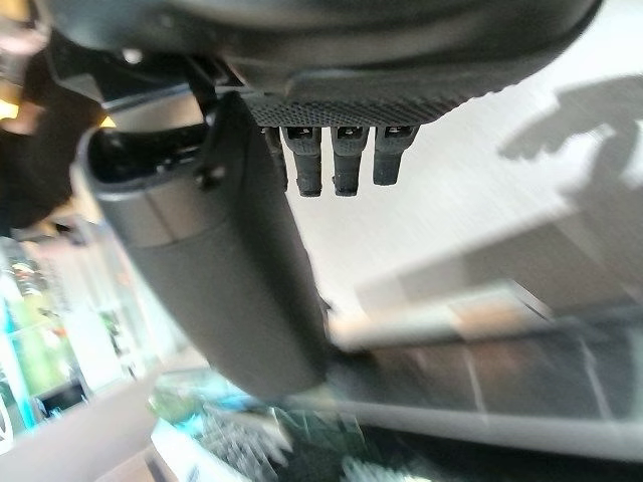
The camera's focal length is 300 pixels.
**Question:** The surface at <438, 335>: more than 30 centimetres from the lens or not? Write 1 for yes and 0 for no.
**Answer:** 0

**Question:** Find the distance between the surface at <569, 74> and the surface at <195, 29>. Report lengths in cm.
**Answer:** Close to 20.7 centimetres.

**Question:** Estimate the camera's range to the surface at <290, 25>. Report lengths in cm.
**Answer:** Roughly 4.5 centimetres.

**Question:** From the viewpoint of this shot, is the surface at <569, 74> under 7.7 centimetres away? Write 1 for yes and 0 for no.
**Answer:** 0

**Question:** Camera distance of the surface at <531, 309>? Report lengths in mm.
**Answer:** 104 millimetres from the camera.

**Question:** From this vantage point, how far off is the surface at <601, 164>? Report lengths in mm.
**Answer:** Close to 167 millimetres.

